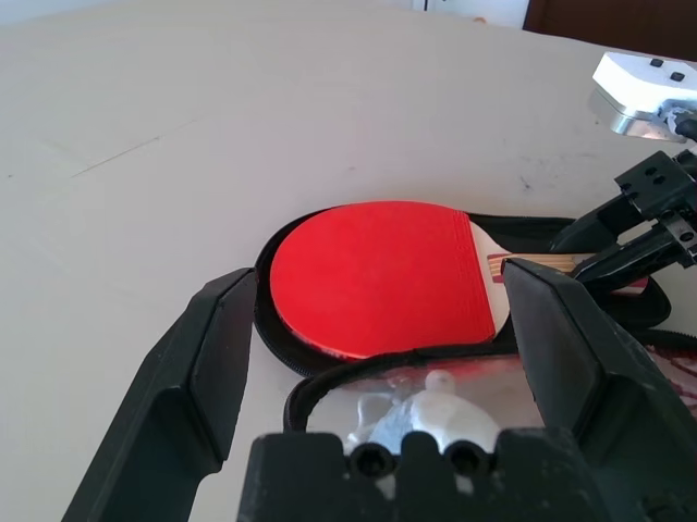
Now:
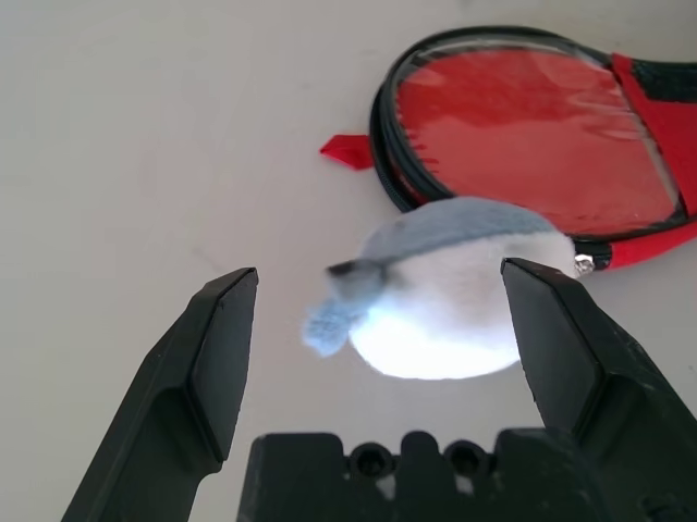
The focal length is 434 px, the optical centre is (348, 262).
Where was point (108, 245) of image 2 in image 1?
hidden
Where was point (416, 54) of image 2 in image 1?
hidden
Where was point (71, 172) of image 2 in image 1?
hidden
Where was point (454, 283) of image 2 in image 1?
hidden
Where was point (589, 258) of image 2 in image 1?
hidden
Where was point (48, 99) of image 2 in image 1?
[185, 263]
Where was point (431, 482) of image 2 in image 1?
on the gripper
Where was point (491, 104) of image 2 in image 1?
hidden
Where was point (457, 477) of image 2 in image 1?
on the gripper
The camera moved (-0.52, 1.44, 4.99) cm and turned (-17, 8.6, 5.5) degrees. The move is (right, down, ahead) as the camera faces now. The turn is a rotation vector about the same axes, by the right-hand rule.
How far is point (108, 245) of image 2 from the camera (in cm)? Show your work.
Match in image 1: hidden, so can't triangulate
Depth by eye ≈ 19.8 cm
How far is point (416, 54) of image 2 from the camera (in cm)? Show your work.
Match in image 1: hidden, so can't triangulate
Depth by eye ≈ 26.8 cm
